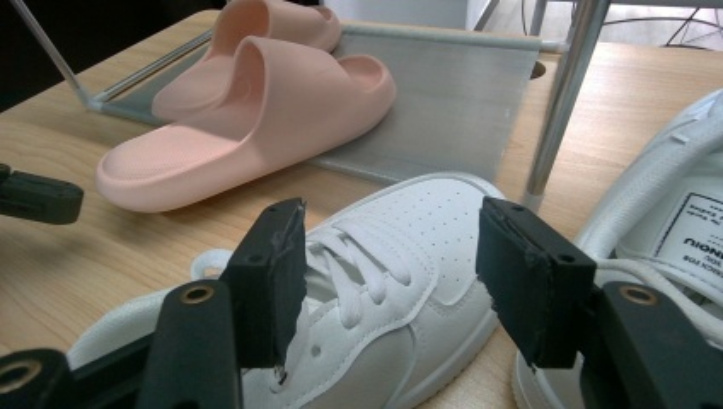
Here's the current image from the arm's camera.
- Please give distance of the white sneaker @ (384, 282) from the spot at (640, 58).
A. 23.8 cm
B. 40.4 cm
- B
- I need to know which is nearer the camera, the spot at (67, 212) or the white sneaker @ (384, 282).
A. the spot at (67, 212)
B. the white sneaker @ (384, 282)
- B
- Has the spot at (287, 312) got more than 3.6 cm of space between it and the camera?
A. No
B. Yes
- B
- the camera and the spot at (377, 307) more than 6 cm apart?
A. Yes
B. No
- A
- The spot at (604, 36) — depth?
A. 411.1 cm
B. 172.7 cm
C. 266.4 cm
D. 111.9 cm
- B
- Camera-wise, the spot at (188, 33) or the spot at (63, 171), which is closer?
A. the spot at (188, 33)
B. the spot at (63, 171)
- B
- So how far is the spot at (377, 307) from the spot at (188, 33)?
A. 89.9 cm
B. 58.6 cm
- B
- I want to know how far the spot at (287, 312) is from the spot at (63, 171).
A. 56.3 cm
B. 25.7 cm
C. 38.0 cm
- C
